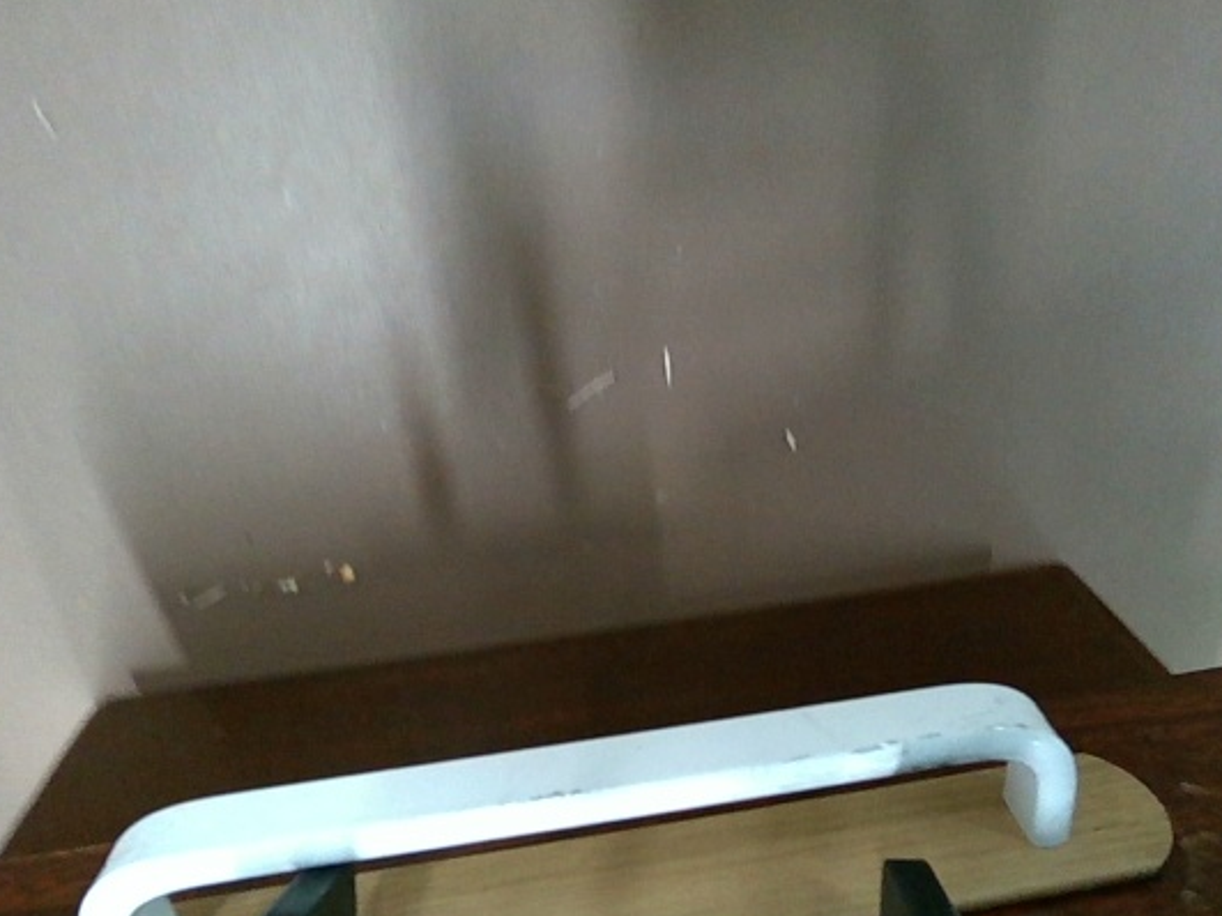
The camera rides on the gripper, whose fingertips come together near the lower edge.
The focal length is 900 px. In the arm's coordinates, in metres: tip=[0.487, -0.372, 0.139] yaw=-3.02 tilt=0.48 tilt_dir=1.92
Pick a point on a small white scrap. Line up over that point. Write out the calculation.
Small white scrap: at (604, 380)
Where the gripper would land: (586, 504)
Error right in the image ≈ 0.008 m
Error up in the image ≈ 0.041 m
Image right, in the arm's axes = (cos(yaw), sin(yaw)) = (cos(-3.02), sin(-3.02)) = (-0.993, -0.121)
Image up, in the arm's axes = (-sin(yaw), cos(yaw)) = (0.121, -0.993)
Move = error right × image right + error up × image up = 0.008 × (-0.993, -0.121) + 0.041 × (0.121, -0.993) = (-0.003, -0.042) m
Target = tip + move = (0.487, -0.372) + (-0.003, -0.042) = (0.484, -0.414) m
Distance to move = √((-0.003)² + (-0.042)²) = 0.042 m
Lined up already (within 0.02 m)? 0.042 ≥ 0.02, so no
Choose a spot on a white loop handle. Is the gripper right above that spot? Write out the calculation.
White loop handle: at (415, 811)
Where the gripper would land: (586, 504)
Error right in the image ≈ -0.032 m
Error up in the image ≈ 0.023 m, after correcting for the viewing angle (in raw pixels, the point is below the landing spot)
Image right, in the arm's axes = (cos(yaw), sin(yaw)) = (cos(-3.02), sin(-3.02)) = (-0.993, -0.121)
Image up, in the arm's axes = (-sin(yaw), cos(yaw)) = (0.121, -0.993)
Move = error right × image right + error up × image up = -0.032 × (-0.993, -0.121) + 0.023 × (0.121, -0.993) = (0.035, -0.019) m
Target = tip + move = (0.487, -0.372) + (0.035, -0.019) = (0.522, -0.391) m
Distance to move = √(0.035² + (-0.019)²) = 0.040 m
Lined up (within 0.02 m)? 0.040 ≥ 0.02, so no
